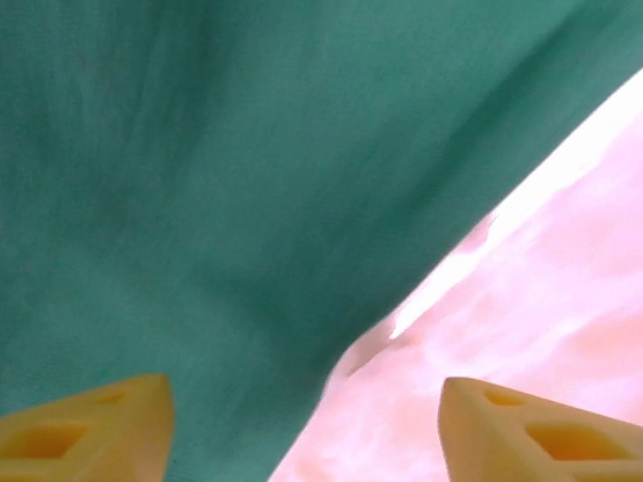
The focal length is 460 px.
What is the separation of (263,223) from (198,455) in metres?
0.098

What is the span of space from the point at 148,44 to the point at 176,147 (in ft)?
0.087

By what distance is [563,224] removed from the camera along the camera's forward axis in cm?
12.0

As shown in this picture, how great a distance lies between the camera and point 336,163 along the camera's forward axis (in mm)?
120

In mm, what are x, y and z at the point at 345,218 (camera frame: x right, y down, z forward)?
(7, -6, 126)

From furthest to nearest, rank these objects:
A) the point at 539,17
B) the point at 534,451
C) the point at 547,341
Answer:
the point at 547,341 > the point at 539,17 > the point at 534,451

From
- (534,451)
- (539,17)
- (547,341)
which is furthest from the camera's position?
(547,341)

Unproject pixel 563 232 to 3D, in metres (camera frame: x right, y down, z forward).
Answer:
(0.063, -0.002, 0.121)

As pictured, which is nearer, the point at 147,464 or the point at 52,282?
the point at 147,464

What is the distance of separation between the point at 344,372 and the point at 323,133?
78mm

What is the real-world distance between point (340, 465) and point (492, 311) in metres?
0.082

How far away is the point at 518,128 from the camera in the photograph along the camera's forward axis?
0.111m

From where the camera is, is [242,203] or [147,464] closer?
[147,464]

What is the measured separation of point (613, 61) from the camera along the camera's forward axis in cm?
10.3

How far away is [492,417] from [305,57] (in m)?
0.086

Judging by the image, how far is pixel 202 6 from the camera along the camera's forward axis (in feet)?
0.346

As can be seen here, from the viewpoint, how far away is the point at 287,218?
12.7 centimetres

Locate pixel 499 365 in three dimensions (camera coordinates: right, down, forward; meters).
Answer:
(0.054, 0.038, 0.140)

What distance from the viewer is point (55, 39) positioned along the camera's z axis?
0.372 feet

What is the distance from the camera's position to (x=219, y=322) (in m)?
0.143

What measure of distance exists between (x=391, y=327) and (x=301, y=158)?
0.192ft

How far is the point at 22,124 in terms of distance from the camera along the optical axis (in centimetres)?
12.4

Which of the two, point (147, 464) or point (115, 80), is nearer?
point (147, 464)
